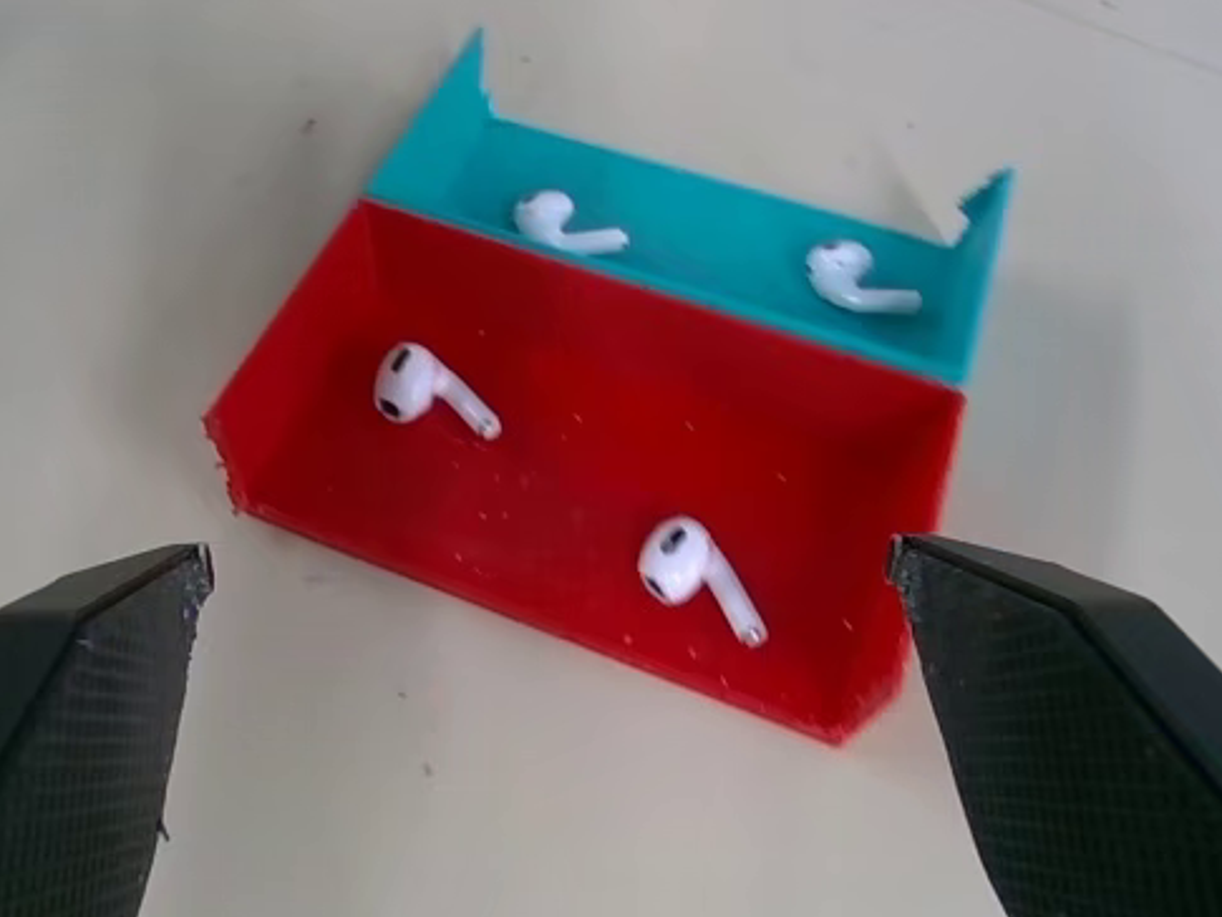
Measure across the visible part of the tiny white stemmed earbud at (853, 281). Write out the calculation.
Physical size ~ 2.7 cm
Edge pixels: (814, 247), (891, 313)
Size in pixels = sqrt((891 - 814)**2 + (313 - 247)**2) = 101 px
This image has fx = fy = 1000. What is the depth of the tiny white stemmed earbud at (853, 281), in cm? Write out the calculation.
Depth = focal length * physical size / size in pixels = 1000 * 2.7 / 101 = 26.7 cm
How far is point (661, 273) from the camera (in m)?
0.28
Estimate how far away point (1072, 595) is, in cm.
7.6
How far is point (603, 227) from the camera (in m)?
0.28
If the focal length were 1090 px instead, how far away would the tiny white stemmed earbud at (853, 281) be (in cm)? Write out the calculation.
Depth = focal length * physical size / size in pixels = 1090 * 2.7 / 101 = 29.1 cm
